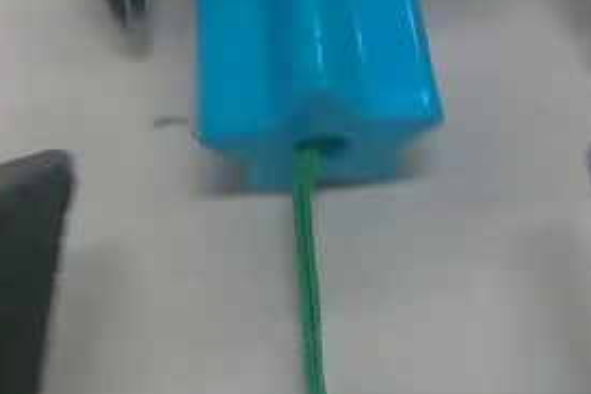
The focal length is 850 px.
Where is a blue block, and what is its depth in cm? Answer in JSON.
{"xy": [312, 31], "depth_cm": 10.8}
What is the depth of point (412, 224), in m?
0.12
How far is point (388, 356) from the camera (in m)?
0.12
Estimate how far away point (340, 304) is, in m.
0.12
